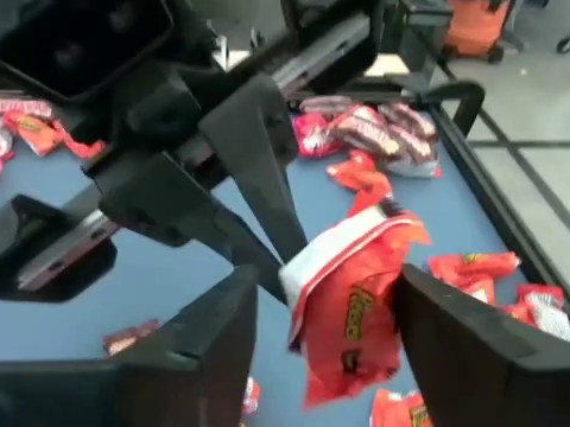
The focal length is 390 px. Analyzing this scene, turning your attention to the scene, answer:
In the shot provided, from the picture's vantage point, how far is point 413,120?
474 mm

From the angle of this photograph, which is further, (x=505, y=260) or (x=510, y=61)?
(x=510, y=61)

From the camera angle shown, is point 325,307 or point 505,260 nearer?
point 325,307

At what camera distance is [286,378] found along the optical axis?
0.277 meters

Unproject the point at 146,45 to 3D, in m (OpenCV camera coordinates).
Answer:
(-0.044, -0.053, 0.121)

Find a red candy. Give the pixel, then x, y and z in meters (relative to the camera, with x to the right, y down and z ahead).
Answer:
[353, 298], at (0.017, 0.021, 0.094)

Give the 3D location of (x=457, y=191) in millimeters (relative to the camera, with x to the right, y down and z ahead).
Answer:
(196, -25, 432)

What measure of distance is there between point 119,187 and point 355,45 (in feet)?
0.358

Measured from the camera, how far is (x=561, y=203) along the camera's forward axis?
1.736 metres

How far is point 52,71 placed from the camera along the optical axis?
108 millimetres

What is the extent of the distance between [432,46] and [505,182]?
2.751ft

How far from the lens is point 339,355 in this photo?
0.329 feet

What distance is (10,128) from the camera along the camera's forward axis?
1.428ft

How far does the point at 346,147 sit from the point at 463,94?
21.5cm

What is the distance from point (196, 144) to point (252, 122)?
2.9 centimetres

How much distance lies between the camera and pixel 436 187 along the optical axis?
434 mm

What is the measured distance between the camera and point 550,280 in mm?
333

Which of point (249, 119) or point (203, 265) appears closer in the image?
point (249, 119)
